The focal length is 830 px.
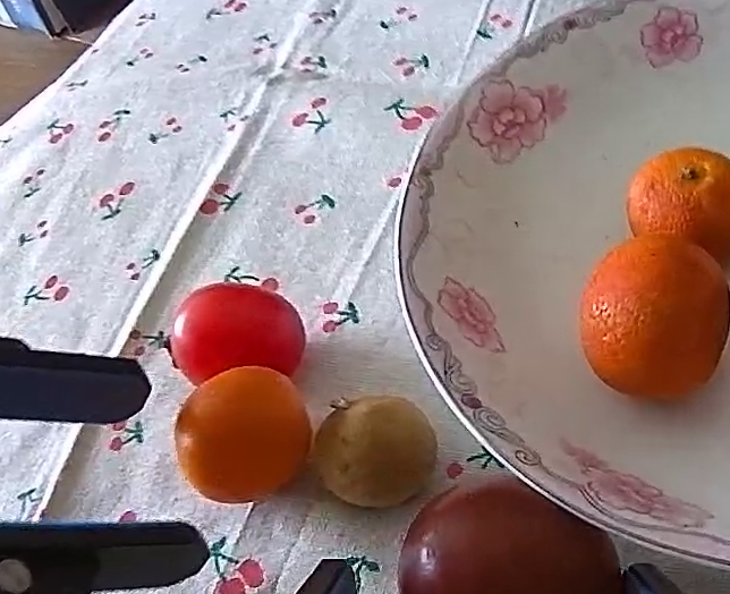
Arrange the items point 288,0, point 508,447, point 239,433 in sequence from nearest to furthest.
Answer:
point 508,447 → point 239,433 → point 288,0

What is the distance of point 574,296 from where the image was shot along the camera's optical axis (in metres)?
0.196

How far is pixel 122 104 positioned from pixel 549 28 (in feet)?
0.578

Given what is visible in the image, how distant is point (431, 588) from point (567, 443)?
0.151ft

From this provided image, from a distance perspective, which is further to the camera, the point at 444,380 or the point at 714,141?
the point at 714,141

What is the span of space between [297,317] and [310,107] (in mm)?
99

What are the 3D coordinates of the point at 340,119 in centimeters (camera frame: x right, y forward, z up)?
(-0.9, 27.2, 5.8)

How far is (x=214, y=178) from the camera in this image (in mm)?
274

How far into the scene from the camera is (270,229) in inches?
9.95

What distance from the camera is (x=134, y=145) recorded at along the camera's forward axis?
0.303 meters

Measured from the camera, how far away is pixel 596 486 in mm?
145

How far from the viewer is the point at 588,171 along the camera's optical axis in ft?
0.717

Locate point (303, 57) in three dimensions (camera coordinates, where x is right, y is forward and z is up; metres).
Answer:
(-0.024, 0.301, 0.088)

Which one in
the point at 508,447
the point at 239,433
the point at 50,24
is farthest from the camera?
the point at 50,24

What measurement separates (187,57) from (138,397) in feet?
0.601

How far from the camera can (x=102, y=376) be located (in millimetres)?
183

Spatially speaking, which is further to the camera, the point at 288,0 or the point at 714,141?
the point at 288,0

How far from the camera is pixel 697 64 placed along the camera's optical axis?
0.223 metres

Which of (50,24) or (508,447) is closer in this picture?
(508,447)

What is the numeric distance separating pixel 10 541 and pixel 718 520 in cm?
12.8

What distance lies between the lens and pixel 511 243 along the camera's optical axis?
0.206m

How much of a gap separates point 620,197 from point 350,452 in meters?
0.098

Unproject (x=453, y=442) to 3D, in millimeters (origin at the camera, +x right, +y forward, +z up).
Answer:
(20, 192, -34)
